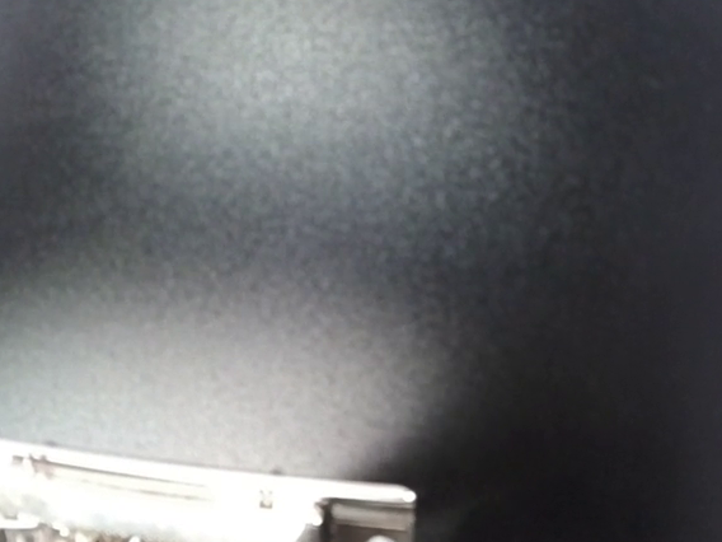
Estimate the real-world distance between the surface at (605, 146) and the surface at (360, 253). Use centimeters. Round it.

around 3cm

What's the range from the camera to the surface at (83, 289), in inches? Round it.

around 4in

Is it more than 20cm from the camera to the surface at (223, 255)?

nope

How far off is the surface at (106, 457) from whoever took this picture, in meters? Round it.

around 0.09m

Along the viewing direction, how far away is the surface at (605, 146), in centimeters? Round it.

around 7cm

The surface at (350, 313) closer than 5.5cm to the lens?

nope

